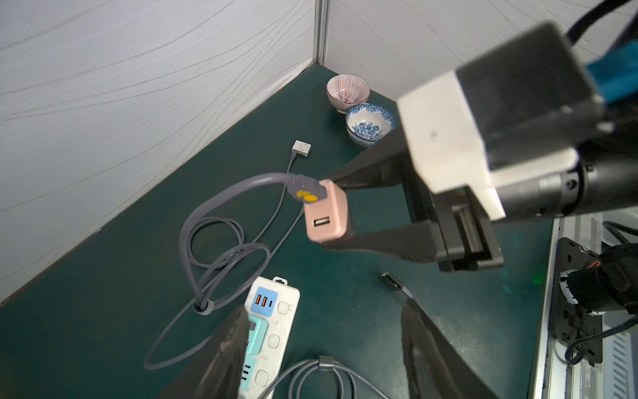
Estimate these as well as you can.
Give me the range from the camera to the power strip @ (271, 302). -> The power strip @ (271, 302) sits 349 mm from the camera.
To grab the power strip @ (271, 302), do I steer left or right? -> Relative to the gripper, the power strip @ (271, 302) is on the left.
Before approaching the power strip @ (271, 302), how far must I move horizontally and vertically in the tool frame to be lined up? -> To line the gripper up with the power strip @ (271, 302) in its own frame, it should move 69 mm left and 213 mm down.
